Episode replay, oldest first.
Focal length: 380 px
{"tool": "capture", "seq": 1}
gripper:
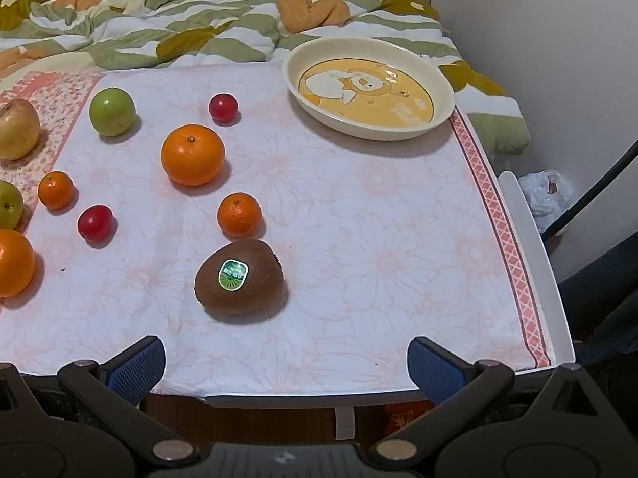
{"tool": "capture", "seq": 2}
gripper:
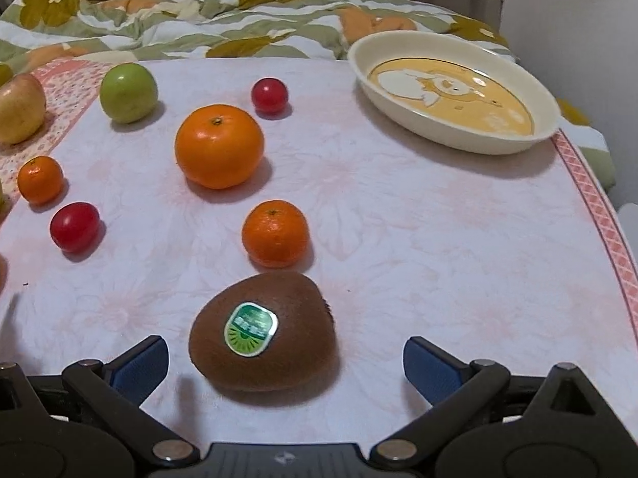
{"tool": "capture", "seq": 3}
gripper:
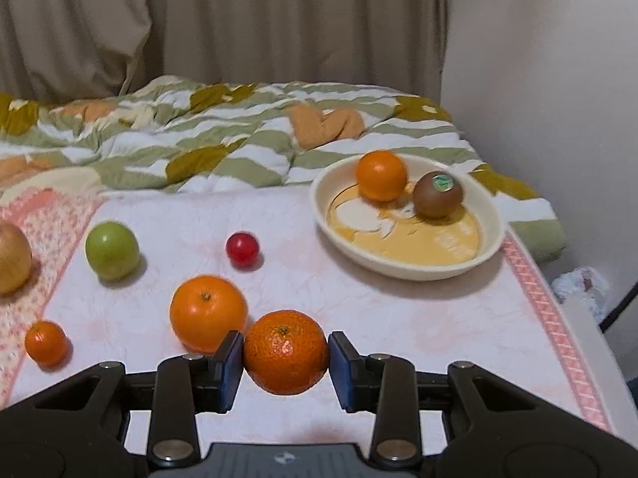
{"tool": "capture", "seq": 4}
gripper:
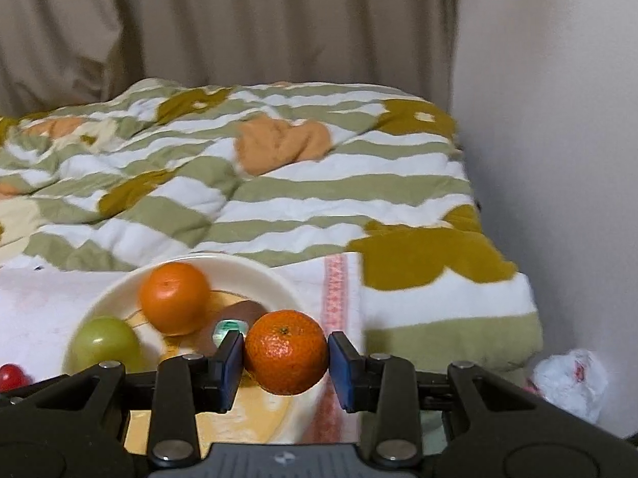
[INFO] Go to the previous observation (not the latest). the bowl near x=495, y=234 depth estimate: 0.331m
